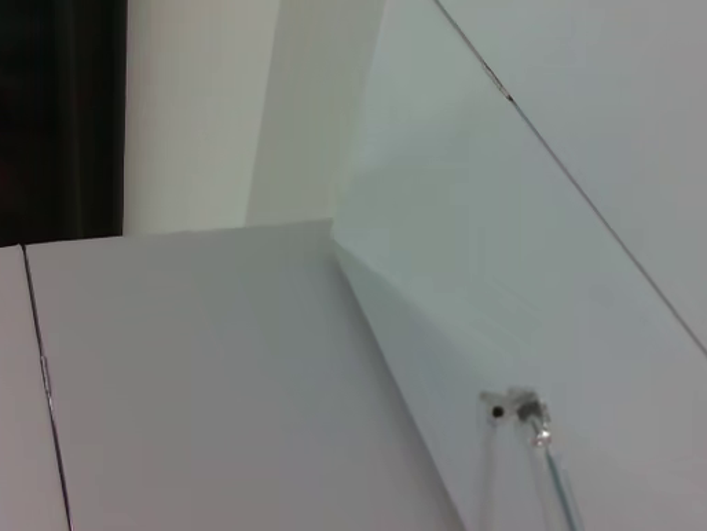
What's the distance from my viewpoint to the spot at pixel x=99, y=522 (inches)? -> Roughly 29.7 inches
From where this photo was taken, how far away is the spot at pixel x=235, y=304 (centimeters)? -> Roughly 96.9 centimeters
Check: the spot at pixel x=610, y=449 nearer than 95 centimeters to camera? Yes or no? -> Yes
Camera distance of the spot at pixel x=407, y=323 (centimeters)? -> Roughly 86.8 centimeters
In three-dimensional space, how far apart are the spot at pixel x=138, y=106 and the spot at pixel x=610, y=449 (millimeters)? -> Roughly 1981 millimeters
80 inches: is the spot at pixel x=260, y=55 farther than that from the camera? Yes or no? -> No
